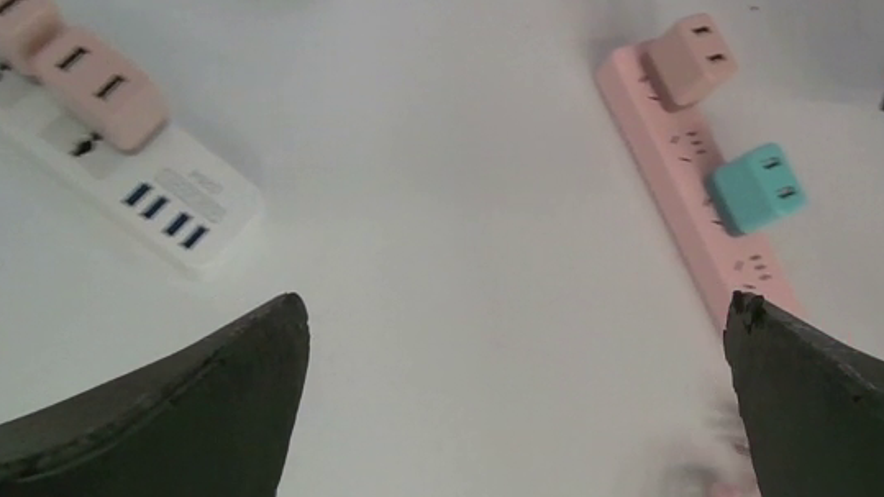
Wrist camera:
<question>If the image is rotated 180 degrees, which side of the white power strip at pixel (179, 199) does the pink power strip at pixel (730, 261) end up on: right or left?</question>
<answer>left</answer>
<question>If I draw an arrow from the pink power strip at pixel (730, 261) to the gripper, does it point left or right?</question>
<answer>left</answer>
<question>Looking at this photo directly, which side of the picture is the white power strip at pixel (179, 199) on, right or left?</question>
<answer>left</answer>
